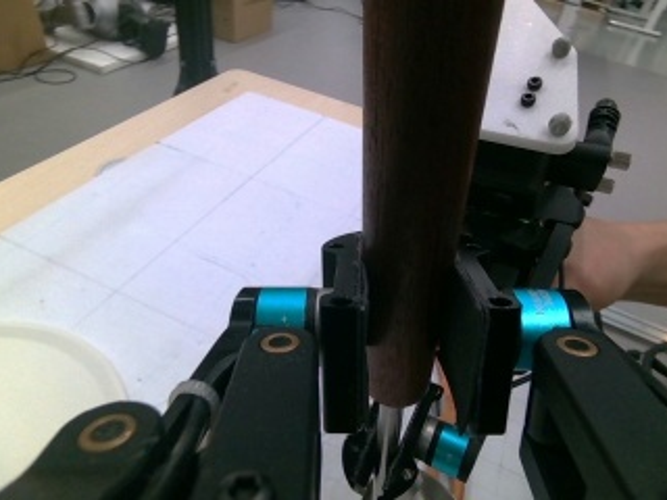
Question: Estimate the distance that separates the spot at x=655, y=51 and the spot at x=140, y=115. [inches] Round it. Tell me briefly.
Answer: 181 in

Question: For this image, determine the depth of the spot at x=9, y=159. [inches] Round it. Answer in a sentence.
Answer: The spot at x=9, y=159 sits about 59 in away.

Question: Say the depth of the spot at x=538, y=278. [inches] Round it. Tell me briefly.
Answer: 6 in.

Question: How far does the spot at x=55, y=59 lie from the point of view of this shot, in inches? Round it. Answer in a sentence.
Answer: It's about 80 in away.

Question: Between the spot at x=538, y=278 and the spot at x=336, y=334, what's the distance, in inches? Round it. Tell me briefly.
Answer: Best guess: 4 in.

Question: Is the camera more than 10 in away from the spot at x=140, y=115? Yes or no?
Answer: yes

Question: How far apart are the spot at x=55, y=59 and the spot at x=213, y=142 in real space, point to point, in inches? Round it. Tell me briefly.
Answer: About 77 in, straight-line.

